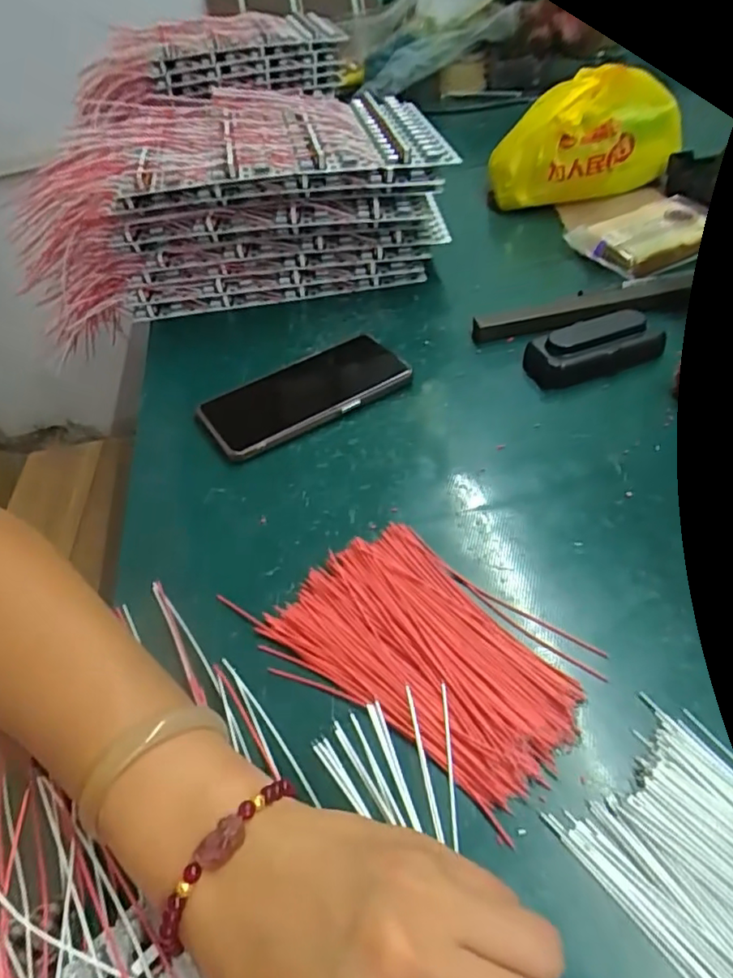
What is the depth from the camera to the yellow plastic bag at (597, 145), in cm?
65.5
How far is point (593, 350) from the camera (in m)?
0.454
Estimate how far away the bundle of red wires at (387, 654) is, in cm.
31.4
